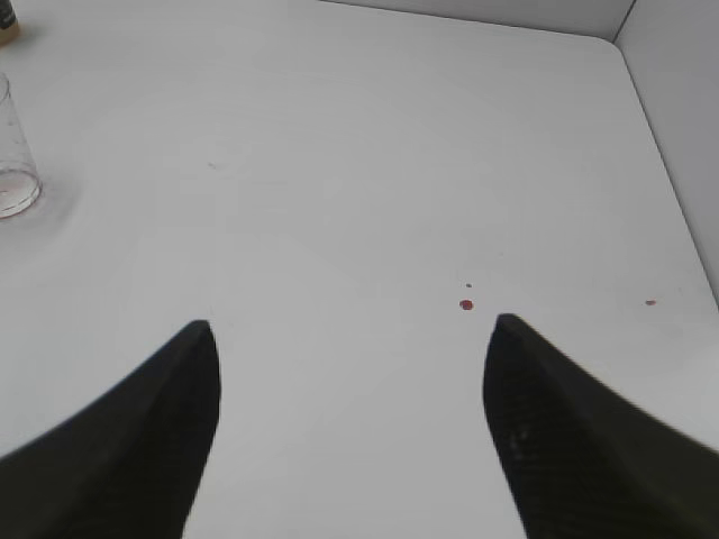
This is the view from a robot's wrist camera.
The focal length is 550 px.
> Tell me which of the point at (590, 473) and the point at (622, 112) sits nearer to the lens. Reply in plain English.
The point at (590, 473) sits closer.
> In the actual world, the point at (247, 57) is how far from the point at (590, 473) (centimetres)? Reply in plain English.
Looks like 55.4 cm.
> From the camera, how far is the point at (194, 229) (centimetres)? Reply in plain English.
41.9 cm or so.
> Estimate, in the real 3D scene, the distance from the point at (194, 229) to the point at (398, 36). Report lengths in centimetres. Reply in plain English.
It's about 33.7 cm.
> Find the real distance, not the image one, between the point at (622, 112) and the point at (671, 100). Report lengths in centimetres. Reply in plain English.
They're about 4.8 cm apart.
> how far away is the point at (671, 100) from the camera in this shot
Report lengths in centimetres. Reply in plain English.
Looks like 52.2 cm.
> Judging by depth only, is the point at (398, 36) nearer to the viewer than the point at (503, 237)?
No
